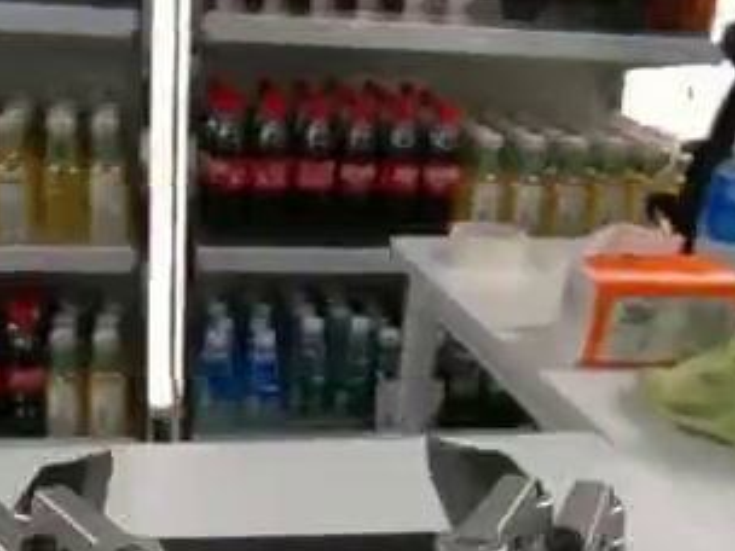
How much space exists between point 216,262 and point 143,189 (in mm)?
172

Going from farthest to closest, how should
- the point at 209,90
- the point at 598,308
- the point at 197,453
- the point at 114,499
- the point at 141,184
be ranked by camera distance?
the point at 209,90
the point at 141,184
the point at 598,308
the point at 197,453
the point at 114,499

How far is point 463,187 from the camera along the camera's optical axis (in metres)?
1.370

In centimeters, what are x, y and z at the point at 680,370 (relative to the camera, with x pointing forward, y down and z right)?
(69.2, 7.9, 25.2)

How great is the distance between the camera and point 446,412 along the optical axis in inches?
57.66

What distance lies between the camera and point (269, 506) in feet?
1.622

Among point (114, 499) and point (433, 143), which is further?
point (433, 143)

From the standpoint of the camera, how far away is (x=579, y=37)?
4.416 ft

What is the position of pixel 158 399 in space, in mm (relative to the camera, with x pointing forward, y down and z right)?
(1208, 193, -327)

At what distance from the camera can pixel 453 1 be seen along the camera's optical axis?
1.303 meters

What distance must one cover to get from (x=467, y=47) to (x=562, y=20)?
0.188 meters

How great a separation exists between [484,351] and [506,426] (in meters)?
0.632

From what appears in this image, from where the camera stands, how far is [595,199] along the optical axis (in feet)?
4.678

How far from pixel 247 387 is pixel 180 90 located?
51.5 centimetres

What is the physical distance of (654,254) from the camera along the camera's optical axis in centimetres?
82.7

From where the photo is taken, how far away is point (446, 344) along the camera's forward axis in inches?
56.77

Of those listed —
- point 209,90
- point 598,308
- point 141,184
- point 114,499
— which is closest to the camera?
point 114,499

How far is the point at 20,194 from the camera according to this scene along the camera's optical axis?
1174 mm

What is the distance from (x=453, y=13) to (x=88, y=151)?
0.618 m

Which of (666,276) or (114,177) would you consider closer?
(666,276)

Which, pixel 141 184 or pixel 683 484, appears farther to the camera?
pixel 141 184

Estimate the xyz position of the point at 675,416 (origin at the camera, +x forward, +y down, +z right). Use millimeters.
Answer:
(672, 113, 241)

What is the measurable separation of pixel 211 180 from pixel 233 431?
429mm
